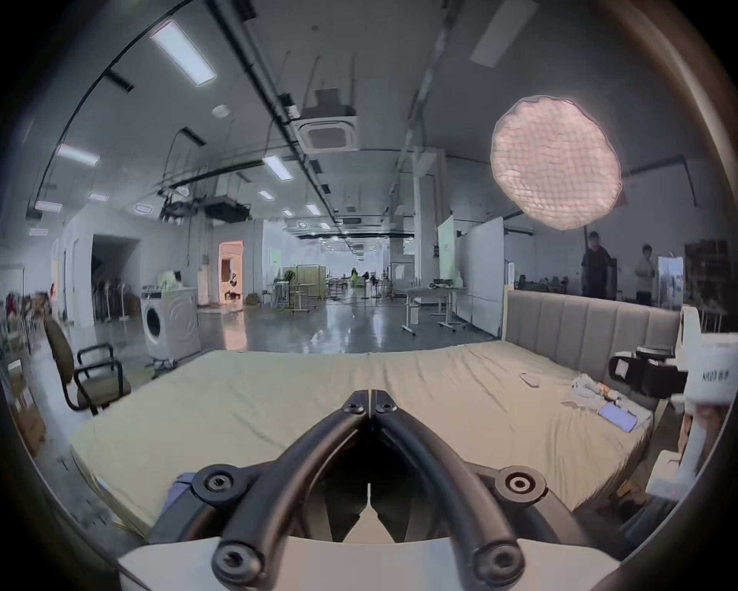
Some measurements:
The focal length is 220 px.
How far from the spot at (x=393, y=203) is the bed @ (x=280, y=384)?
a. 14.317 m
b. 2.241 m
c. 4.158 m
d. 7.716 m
d
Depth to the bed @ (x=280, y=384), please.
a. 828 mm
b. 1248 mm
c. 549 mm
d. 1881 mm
a
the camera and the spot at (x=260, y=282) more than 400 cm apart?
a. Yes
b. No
a
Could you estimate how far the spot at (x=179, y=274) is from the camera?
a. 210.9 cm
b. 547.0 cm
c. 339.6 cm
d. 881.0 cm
b
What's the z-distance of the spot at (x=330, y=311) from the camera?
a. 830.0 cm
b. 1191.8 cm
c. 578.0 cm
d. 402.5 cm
c
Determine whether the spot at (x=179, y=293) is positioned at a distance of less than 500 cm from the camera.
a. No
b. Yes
b
